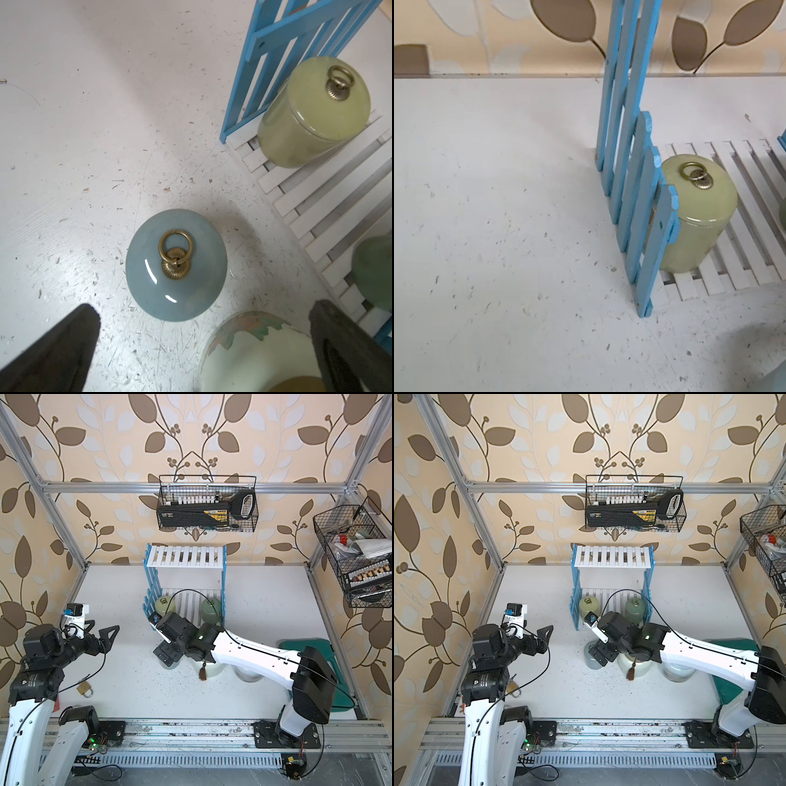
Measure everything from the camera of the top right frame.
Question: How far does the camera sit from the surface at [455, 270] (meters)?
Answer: About 0.376 meters

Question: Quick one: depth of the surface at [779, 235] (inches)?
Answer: About 16.7 inches

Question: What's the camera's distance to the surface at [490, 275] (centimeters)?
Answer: About 37.6 centimeters

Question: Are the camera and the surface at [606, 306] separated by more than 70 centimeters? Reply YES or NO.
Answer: NO

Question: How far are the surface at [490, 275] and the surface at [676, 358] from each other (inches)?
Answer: About 7.5 inches

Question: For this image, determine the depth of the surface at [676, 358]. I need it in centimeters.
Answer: About 33.7 centimeters

